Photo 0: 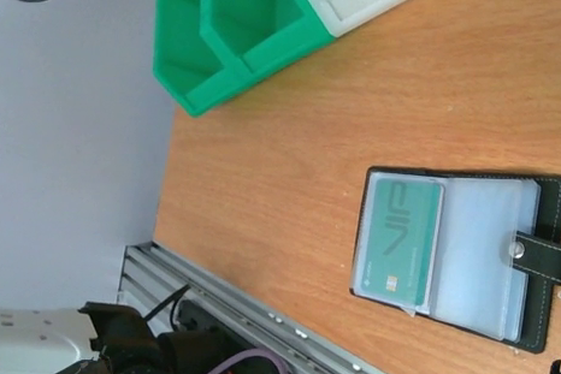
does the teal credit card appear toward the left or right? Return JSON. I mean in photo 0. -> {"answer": "right"}
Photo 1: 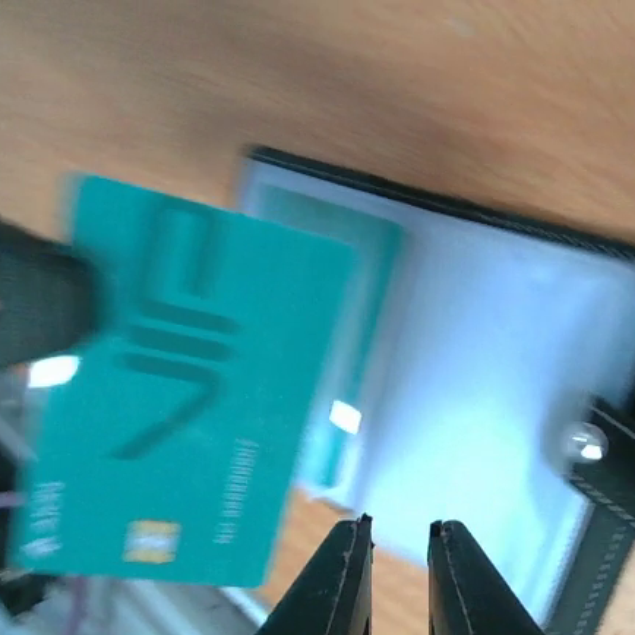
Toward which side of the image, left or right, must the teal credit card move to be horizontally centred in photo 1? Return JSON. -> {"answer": "right"}
